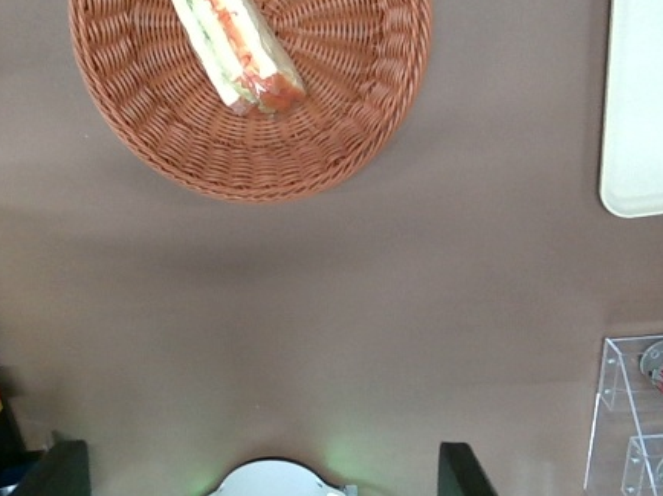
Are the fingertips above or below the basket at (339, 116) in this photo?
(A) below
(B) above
(A) below
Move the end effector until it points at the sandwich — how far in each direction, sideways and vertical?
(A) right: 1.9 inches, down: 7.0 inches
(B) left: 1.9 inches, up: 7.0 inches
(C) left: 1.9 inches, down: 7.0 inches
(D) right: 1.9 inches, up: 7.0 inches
(B) left: 1.9 inches, up: 7.0 inches
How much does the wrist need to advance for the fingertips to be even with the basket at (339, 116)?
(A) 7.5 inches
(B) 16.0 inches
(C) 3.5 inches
(B) 16.0 inches
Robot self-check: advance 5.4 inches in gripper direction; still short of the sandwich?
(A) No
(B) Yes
(B) Yes
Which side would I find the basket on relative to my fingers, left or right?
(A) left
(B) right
(B) right
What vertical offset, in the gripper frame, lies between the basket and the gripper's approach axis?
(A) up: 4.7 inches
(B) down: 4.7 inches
(A) up: 4.7 inches
